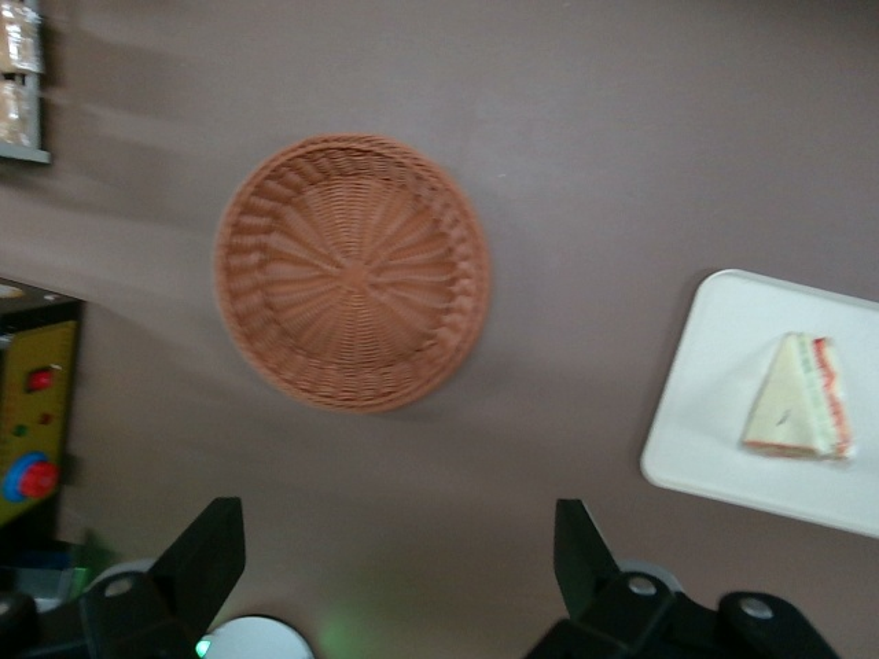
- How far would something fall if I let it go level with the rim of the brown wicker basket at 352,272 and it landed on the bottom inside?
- 4 cm
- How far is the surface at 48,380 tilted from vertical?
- 2°
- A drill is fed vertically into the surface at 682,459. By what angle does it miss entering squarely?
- 1°
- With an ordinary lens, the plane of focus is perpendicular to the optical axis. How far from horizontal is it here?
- 11°
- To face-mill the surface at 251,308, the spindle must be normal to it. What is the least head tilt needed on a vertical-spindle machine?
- 57°
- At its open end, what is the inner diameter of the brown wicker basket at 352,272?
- 28 cm
